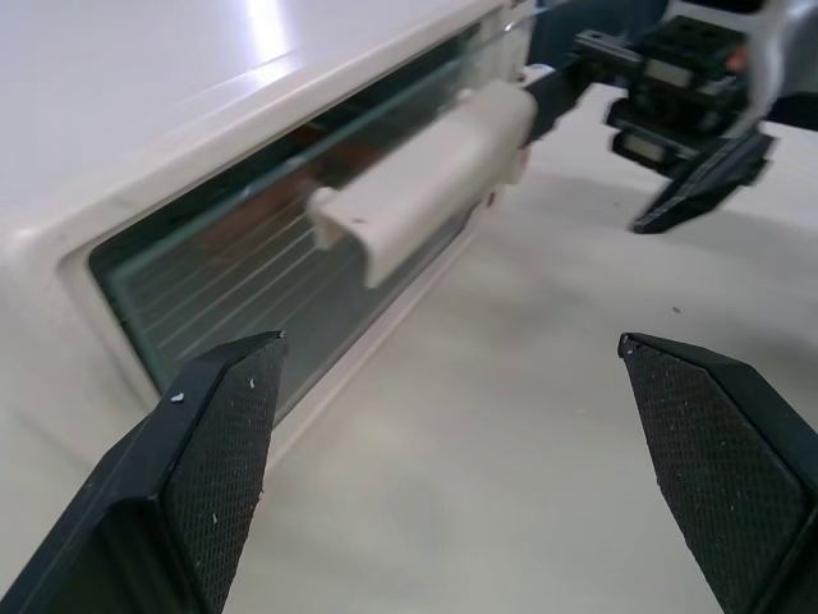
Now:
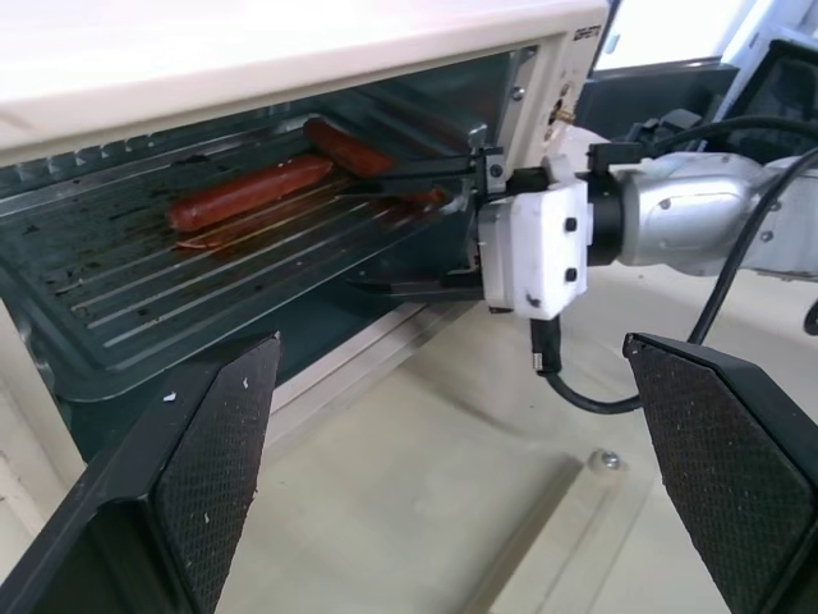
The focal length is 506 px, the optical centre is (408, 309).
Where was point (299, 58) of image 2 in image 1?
[295, 100]
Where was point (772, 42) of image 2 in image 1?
out of view
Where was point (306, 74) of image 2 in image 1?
[302, 112]
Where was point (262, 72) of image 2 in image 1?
[271, 120]
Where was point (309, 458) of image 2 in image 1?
[358, 422]
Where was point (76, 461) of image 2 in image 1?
hidden
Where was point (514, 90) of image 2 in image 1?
[471, 64]
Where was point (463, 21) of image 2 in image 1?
[414, 26]
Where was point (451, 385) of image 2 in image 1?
[465, 337]
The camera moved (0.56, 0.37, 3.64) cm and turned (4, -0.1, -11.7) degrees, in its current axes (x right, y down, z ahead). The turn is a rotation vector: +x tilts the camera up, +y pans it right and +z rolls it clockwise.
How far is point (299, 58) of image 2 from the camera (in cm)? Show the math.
In image 1: (295, 100)
Lens distortion: small
With the camera's turn undone = (295, 100) rotated by (-4, 0.1, 11.7) degrees = (339, 122)
Parallax in y = 122 - 58 = 64 px
Pixels from centre = 122 - 309 = -187 px
Depth = (focal length * move down - pixels from centre * move ahead) / parallax = (506 * 0.37 - (-187) * 3.64) / 64 = (187.22 - (-680.68)) / 64 = 867.9 / 64 = 13.6 cm
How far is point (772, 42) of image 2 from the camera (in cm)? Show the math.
In image 1: out of view, so can't triangulate
Depth by eye ≈ 109.1 cm
